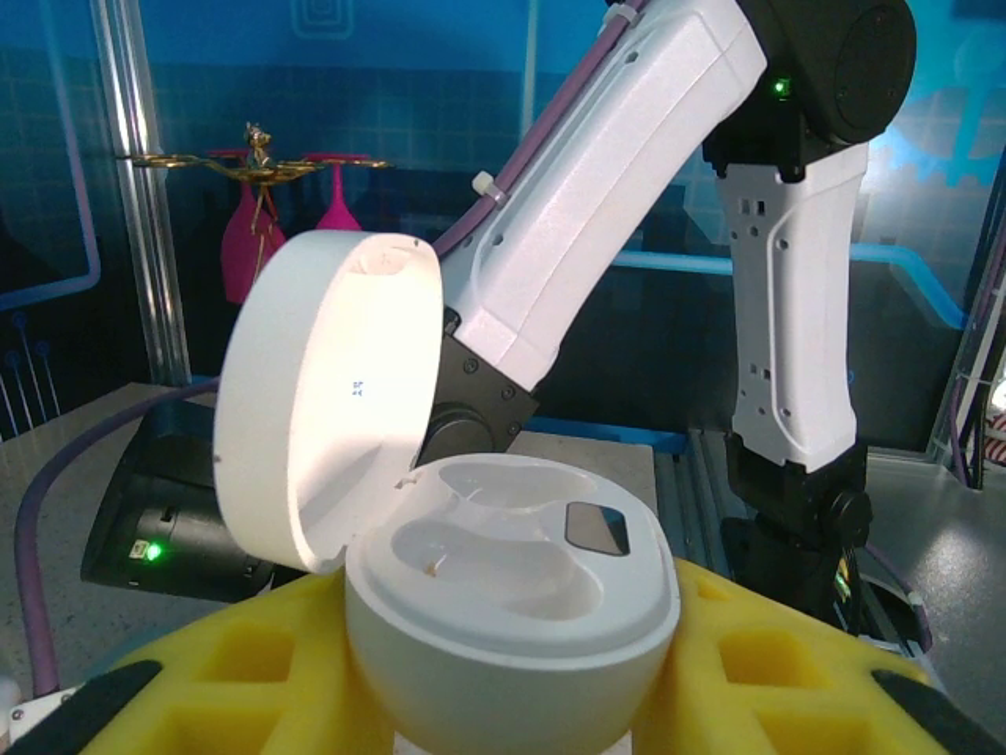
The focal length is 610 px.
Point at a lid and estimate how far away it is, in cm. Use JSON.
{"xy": [280, 491], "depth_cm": 8.2}
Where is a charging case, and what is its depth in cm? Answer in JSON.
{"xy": [514, 604], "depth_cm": 7.3}
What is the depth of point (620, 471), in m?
0.663
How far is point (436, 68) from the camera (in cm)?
69.3
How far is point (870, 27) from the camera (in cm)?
26.4
